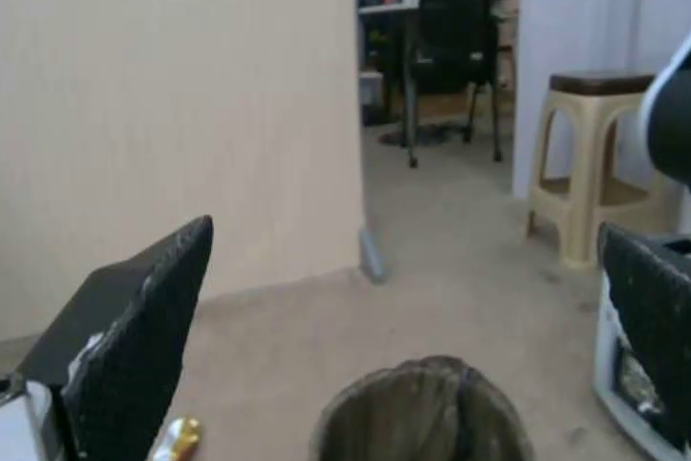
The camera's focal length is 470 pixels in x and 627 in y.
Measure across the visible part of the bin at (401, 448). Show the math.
Actual span ≈ 25.1 cm
Edge pixels: (310, 448), (532, 448)
Apparent span = 532 − 310 = 222 px
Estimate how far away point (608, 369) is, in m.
0.928
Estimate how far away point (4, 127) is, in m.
1.239
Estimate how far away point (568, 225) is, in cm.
153.5
